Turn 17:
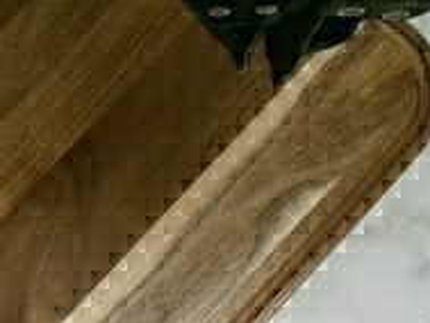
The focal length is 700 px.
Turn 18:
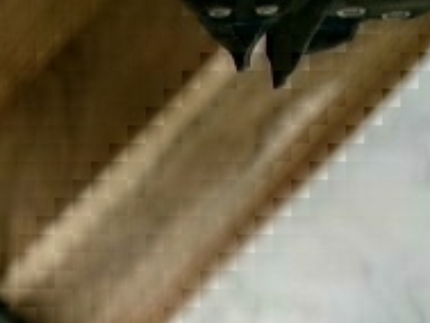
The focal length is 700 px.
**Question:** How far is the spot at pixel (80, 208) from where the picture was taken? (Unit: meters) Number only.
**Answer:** 0.403

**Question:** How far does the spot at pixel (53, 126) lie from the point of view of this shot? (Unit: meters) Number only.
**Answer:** 0.405

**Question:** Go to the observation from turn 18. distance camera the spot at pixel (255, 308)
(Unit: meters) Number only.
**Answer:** 0.420

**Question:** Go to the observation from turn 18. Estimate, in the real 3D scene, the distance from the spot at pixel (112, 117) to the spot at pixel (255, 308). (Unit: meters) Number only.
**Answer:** 0.142

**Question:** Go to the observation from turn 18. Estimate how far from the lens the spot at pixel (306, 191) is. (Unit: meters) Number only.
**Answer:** 0.428

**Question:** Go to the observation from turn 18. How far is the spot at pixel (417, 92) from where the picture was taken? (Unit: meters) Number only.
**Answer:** 0.439

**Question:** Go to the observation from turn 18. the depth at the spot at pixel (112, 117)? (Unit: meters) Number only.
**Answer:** 0.409

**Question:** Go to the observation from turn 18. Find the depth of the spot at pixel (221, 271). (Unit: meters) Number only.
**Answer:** 0.419

